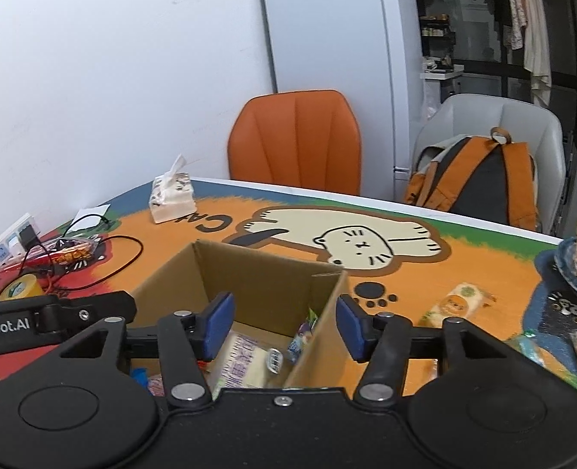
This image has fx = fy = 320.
the orange snack packet at (456, 305) depth	29 centimeters.
nearest pick (the cardboard box at (257, 283), the surface at (435, 260))	The cardboard box at (257, 283).
the surface at (19, 159) depth from viewpoint	56 centimeters.
distant one of the surface at (523, 57), the surface at (317, 98)	The surface at (523, 57).
the surface at (349, 257) or the surface at (57, 139) farther away	The surface at (57, 139).
depth to the surface at (193, 25)	87 centimeters.
